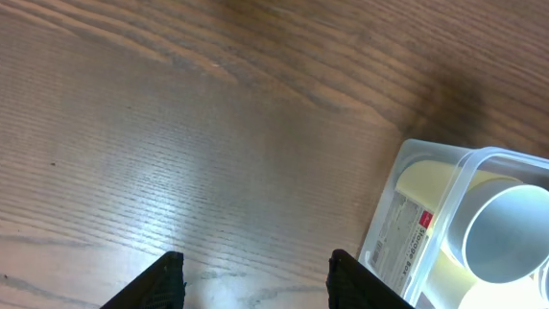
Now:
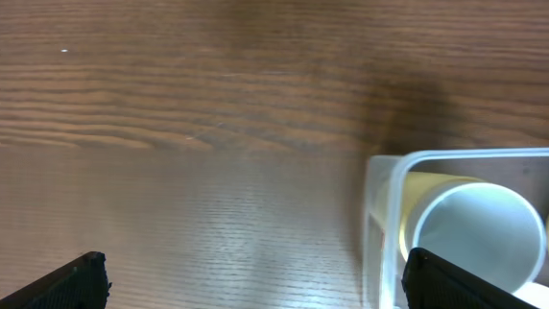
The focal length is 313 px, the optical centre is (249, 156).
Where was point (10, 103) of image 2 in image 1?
out of view
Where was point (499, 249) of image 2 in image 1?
[489, 235]
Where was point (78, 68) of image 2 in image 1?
out of view
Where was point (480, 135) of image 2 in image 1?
[475, 138]
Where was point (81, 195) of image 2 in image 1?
[67, 96]
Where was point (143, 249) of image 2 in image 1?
[130, 173]
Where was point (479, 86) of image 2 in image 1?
[489, 94]
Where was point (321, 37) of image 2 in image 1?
[377, 1]
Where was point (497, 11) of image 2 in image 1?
[527, 30]
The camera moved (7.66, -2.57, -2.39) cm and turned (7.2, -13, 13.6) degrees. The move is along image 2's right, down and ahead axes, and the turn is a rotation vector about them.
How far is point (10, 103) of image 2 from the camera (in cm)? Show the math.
Match in image 1: out of view, so can't triangulate
Depth ≈ 31.2 cm
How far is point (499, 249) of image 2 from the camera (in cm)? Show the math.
Match in image 1: (489, 235)
Lens distortion: small
Without the rotation = (489, 235) rotated by (-7.2, 13, -13.6) degrees = (663, 217)
Shift in x = 663 - 499 = 164 px
Pixels from centre = 663 - 249 = 414 px
Depth = (focal length * move right - pixels from centre * move ahead) / shift = (313 * 7.66 - 414 * (-2.39)) / 164 = (2397.58 - (-989.46)) / 164 = 3387.04 / 164 = 20.7 cm
